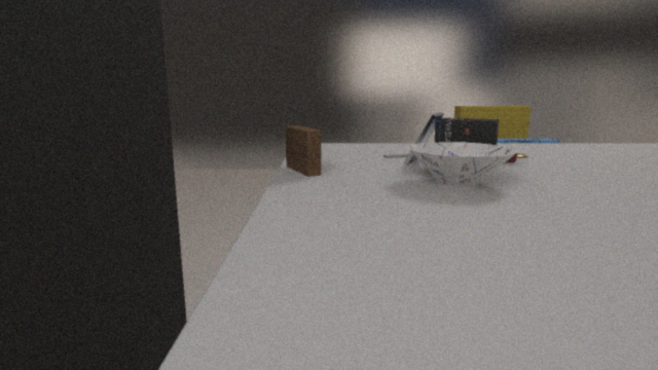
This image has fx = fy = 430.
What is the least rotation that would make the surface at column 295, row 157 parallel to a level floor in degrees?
90°

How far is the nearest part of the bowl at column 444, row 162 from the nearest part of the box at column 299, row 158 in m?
0.114 m

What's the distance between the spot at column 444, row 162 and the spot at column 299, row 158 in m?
0.201 m

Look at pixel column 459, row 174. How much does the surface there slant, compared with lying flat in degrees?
46°

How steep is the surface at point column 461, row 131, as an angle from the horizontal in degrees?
90°

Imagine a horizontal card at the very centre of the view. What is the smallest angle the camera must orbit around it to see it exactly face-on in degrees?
77°

